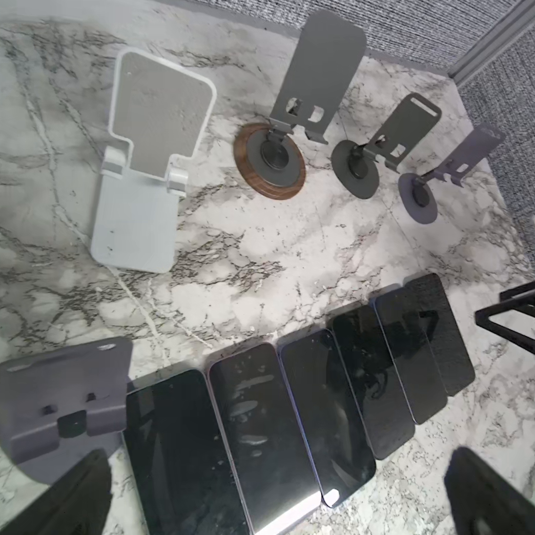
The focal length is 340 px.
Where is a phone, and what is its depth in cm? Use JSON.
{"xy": [172, 436], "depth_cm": 26.7}
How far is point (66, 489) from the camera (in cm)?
7.4
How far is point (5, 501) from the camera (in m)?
0.22
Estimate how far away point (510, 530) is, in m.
0.07
